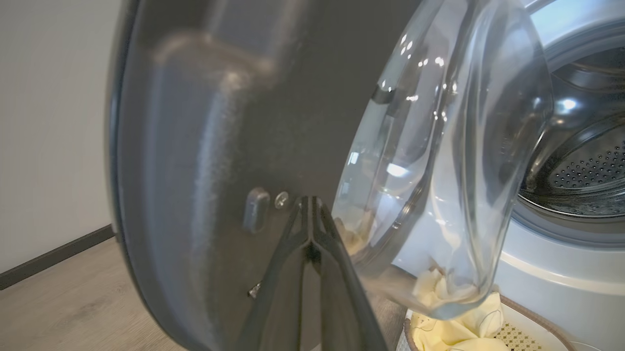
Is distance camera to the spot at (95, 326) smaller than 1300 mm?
Yes
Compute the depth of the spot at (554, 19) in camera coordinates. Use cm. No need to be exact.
Approximately 28 cm
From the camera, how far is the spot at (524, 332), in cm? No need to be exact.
Approximately 43 cm
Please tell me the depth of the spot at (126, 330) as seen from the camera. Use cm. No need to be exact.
Approximately 52 cm
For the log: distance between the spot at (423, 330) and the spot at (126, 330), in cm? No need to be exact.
Approximately 65 cm
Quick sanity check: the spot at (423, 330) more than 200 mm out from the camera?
Yes
